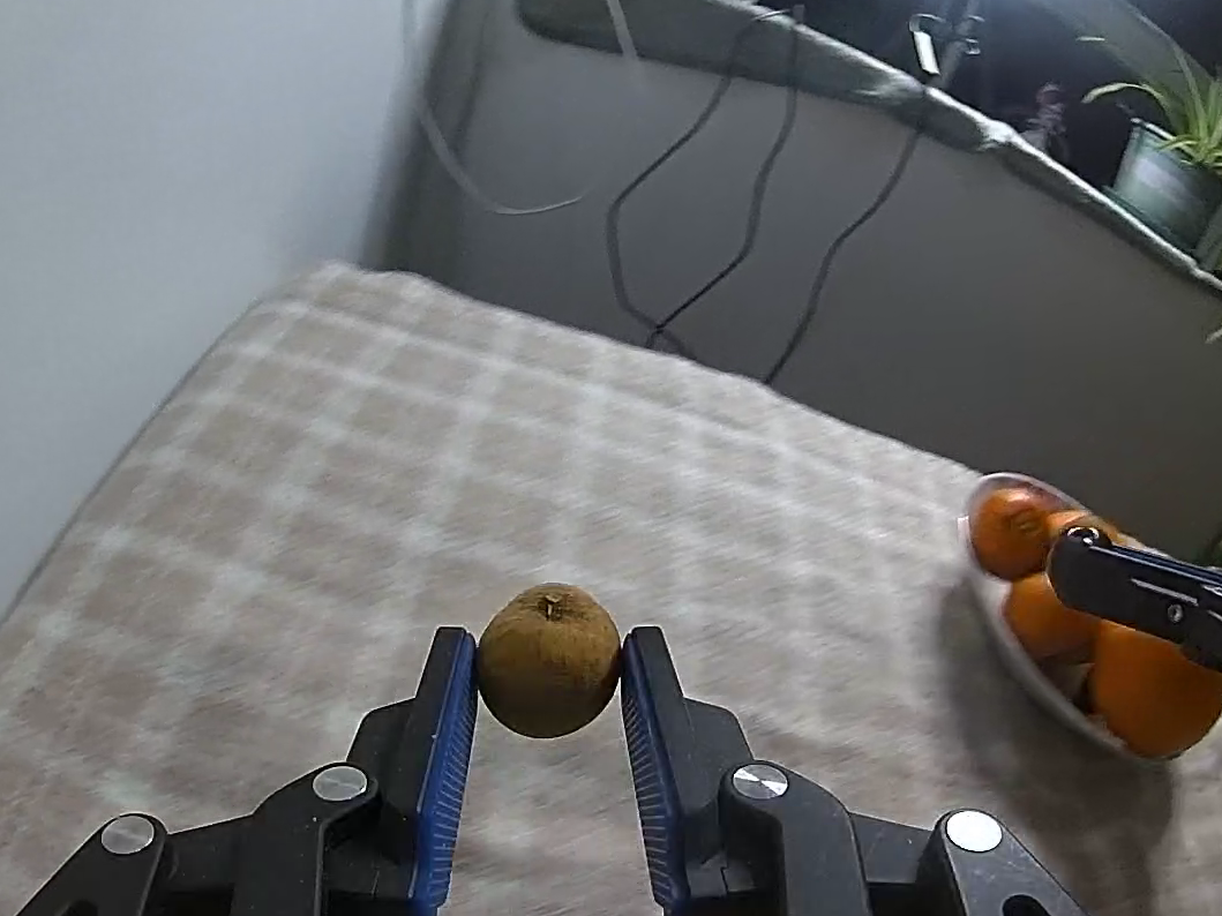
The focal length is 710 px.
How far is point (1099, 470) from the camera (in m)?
0.679
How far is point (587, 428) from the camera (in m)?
0.311
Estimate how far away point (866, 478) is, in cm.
34.5
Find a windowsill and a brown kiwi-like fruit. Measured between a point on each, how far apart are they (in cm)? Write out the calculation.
Windowsill: pixel (688, 29), depth ≈ 48.0 cm
Brown kiwi-like fruit: pixel (547, 669), depth ≈ 11.4 cm
Difference in the image plane ≈ 39.6 cm
Depth difference = 48.0 − 11.4 = 36.6 cm
Total distance = √(difference in the image plane² + depth difference²) = √(39.6² + 36.6²) = 53.9 cm
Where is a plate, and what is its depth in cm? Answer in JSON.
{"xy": [989, 592], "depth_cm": 24.7}
